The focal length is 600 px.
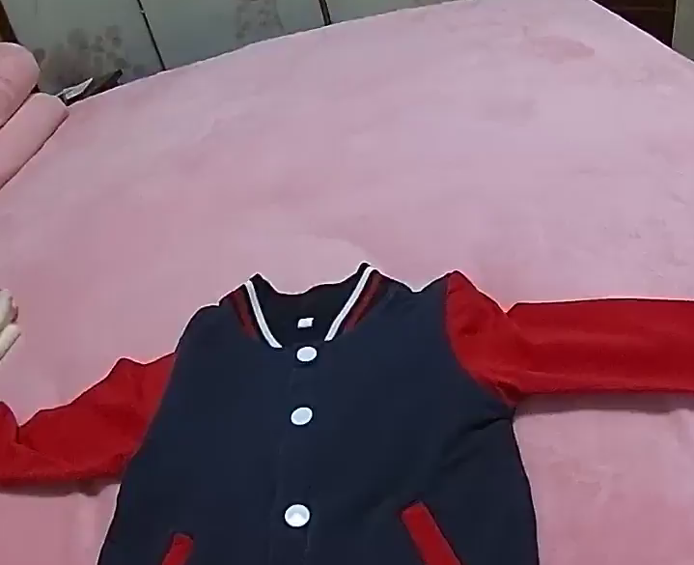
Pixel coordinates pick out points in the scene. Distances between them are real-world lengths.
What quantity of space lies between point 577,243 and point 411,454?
1.306 feet

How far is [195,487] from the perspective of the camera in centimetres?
56.7

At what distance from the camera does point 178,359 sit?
2.387ft

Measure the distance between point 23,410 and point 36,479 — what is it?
0.493ft

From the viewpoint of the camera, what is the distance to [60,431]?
2.298 ft

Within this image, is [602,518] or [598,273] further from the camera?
[598,273]

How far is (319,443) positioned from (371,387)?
0.084 meters

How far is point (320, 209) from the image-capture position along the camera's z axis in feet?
3.140

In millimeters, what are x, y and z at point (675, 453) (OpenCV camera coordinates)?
(308, 147, 480)

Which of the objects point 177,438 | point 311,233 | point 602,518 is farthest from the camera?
point 311,233

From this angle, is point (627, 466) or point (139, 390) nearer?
point (627, 466)

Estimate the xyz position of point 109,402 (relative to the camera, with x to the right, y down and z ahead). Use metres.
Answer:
(-0.305, 0.142, 0.709)

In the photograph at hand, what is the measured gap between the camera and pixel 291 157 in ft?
3.722

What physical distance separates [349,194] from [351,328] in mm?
335

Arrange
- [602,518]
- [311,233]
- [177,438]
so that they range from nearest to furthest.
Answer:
[602,518], [177,438], [311,233]

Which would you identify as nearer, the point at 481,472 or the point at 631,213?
the point at 481,472

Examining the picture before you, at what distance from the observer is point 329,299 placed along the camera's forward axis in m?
0.752

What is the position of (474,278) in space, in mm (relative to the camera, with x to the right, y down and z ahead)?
(160, -7, 742)

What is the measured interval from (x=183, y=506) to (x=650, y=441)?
46.5 cm

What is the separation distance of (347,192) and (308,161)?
0.547 ft

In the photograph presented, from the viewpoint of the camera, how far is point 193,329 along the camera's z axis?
0.766 meters

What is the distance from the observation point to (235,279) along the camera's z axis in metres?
0.857

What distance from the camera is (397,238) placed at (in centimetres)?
84.6
